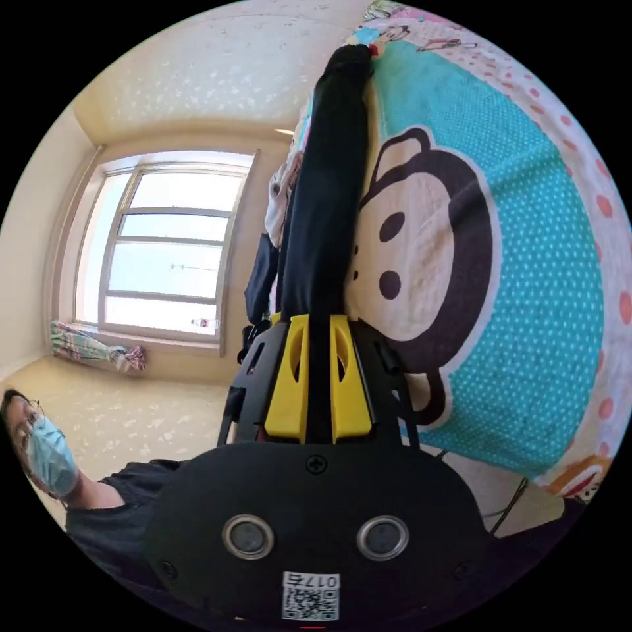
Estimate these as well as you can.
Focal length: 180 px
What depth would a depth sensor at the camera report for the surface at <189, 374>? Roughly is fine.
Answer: ~1.3 m.
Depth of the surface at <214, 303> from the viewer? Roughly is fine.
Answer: ~1.5 m.
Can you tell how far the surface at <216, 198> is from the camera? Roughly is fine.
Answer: ~1.4 m.
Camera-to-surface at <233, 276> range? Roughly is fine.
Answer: ~1.4 m.
